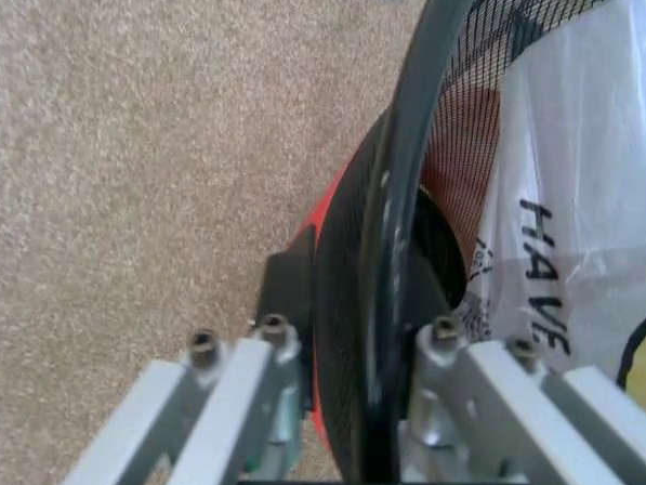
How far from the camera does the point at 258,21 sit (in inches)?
12.83

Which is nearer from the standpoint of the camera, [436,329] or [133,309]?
[436,329]

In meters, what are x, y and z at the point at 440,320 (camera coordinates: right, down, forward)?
(0.031, 0.016, 0.093)

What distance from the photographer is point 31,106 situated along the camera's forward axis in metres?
0.27

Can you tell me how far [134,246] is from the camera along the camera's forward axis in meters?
0.28

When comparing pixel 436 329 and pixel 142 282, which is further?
pixel 142 282

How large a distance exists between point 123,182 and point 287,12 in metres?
0.19

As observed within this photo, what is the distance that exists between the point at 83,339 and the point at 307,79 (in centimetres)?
25.8

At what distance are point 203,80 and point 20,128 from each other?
0.14 metres

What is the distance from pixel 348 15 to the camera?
0.35 m

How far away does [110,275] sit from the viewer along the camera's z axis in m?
0.28

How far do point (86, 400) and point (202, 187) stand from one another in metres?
0.16

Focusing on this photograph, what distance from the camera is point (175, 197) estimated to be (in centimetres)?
29.4

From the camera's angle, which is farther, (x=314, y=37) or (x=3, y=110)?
(x=314, y=37)

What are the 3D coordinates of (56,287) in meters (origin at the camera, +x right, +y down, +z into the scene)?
(-0.209, 0.026, 0.265)

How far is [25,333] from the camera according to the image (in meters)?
0.26

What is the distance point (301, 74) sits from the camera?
33.6 centimetres
